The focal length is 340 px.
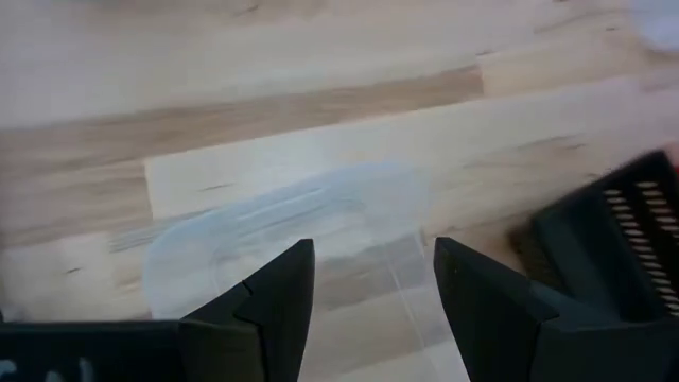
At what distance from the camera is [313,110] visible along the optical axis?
260mm

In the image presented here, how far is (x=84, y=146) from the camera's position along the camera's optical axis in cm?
23.4

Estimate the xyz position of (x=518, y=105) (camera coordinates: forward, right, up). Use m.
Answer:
(0.286, 0.147, 0.074)

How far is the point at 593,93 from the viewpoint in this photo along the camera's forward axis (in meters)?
0.299

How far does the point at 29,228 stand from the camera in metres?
0.222

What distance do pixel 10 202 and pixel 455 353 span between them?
1.056 ft

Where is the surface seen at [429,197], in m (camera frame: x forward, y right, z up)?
(0.263, 0.066, -0.003)

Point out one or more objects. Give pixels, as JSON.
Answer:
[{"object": "clear basket", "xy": [286, 233]}]

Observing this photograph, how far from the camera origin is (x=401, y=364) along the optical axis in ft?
0.798

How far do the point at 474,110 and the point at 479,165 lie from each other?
0.045 metres

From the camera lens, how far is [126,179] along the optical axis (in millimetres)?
235

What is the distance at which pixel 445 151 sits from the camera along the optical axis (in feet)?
0.888

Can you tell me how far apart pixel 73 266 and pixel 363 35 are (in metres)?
0.265

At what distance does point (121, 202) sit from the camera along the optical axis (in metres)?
0.232

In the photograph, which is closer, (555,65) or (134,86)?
(134,86)

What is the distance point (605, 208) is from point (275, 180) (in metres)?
0.235

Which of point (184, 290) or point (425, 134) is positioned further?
point (425, 134)
